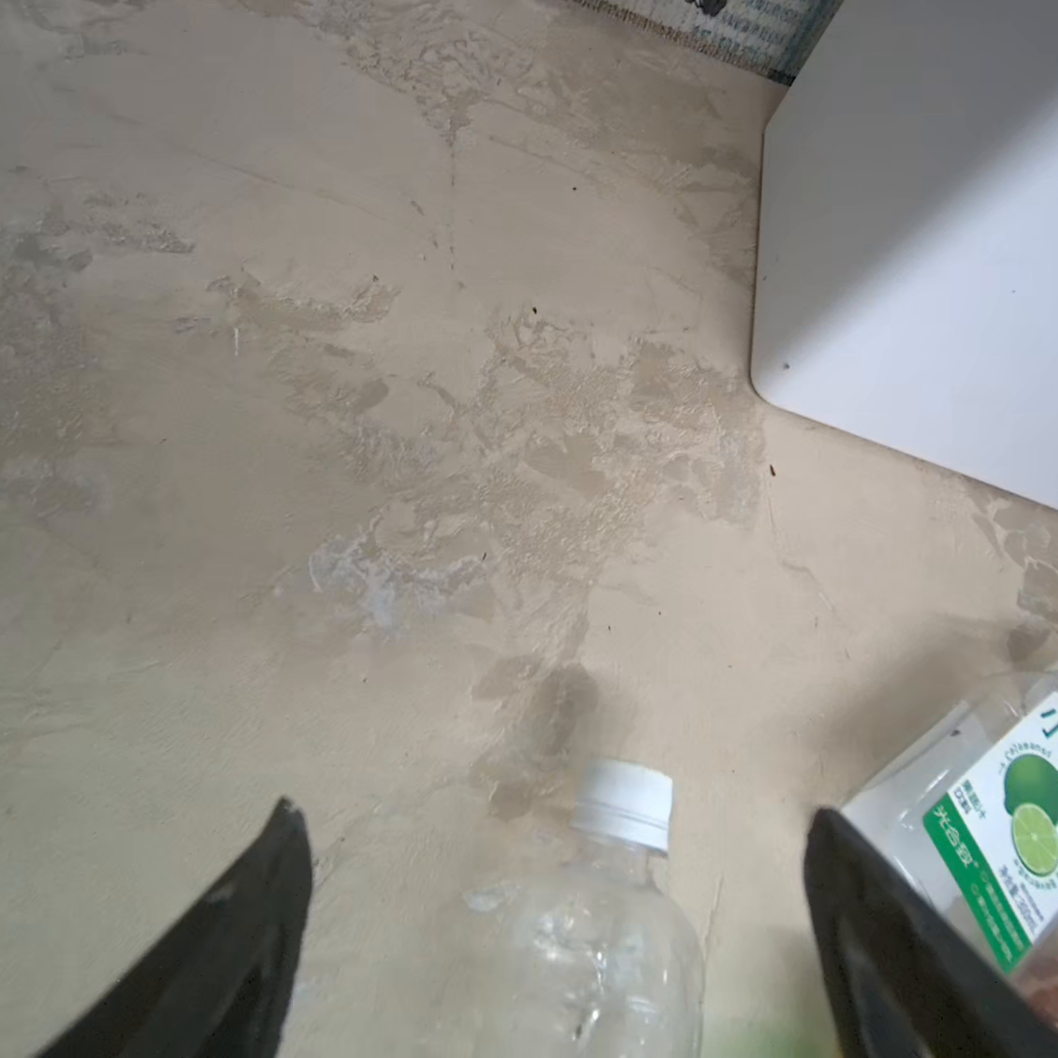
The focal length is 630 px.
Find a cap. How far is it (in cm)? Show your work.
Pixel: (626, 794)
Opposite edges: (579, 789), (669, 814)
Apparent size = √((669 − 579)² + (814 − 789)²) = 93 px
Real size ≈ 2.8 cm
Depth = focal length × real size / apparent size = 630 × 2.8 / 93 = 19.0 cm
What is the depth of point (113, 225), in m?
0.253
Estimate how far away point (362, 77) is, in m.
0.316
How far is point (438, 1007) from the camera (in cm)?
19.7
